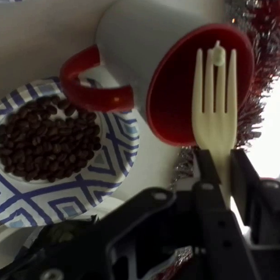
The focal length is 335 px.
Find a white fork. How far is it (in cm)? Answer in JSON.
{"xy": [215, 132], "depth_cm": 16.9}
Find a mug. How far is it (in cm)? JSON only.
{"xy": [141, 34], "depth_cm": 21.9}
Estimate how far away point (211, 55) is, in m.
0.172
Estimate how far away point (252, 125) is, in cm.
38.4
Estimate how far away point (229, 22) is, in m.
0.340
